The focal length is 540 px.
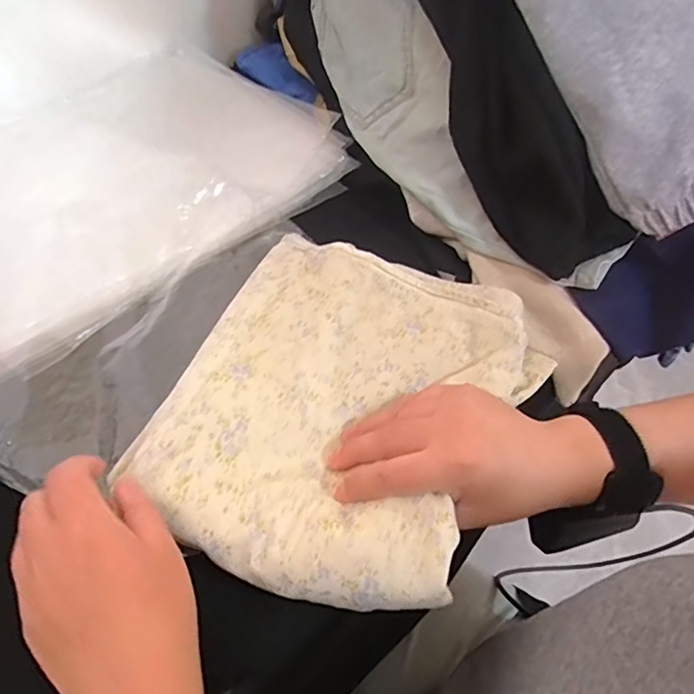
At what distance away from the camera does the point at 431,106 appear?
0.510 m

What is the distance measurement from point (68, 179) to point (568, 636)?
50.5cm

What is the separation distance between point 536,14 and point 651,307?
0.836ft

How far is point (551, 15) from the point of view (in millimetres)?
386

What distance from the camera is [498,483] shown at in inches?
11.91

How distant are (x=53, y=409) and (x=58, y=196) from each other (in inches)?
7.96

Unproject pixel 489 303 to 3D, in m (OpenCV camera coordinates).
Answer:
(0.106, -0.033, 0.401)

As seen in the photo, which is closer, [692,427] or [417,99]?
[692,427]

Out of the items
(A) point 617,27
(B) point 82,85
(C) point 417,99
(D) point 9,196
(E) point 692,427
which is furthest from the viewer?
(B) point 82,85

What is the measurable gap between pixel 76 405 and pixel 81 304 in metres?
0.090

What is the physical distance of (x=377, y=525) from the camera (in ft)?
0.975

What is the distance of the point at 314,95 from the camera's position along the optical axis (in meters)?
0.683

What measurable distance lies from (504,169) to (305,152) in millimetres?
221

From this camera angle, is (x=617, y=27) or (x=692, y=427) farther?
(x=617, y=27)

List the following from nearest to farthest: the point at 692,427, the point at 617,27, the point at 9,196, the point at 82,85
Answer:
the point at 692,427, the point at 617,27, the point at 9,196, the point at 82,85

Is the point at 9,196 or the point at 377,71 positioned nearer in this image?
the point at 9,196

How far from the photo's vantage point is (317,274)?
41.1 cm

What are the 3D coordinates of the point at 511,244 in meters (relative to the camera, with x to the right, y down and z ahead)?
(0.146, -0.091, 0.478)

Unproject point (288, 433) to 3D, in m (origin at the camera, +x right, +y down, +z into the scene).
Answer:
(-0.039, 0.057, 0.355)

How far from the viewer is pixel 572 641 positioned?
0.752 ft

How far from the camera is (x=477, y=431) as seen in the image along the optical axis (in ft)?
0.988

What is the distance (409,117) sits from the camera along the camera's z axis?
1.729 ft

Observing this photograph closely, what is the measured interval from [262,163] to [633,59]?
34.4 cm
